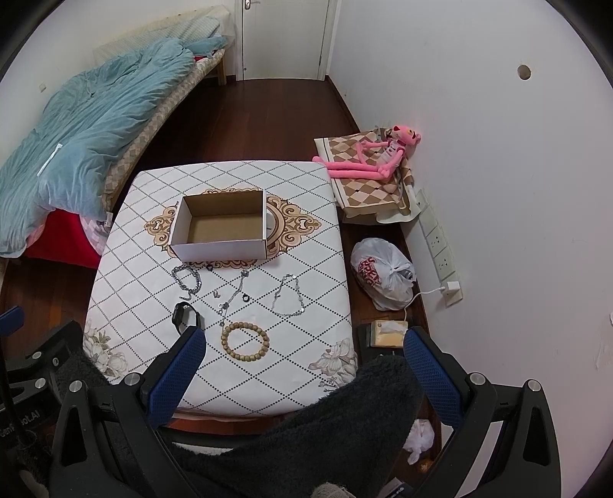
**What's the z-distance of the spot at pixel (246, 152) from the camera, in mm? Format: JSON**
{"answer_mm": 1299}

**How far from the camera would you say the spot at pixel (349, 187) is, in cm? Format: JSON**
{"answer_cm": 91.0}

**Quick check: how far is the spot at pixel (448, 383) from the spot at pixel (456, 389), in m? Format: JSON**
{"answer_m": 0.005}

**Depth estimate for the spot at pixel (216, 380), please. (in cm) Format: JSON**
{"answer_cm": 34.7}

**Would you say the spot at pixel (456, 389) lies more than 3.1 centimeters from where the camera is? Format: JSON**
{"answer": true}

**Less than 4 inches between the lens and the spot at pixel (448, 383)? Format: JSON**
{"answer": true}

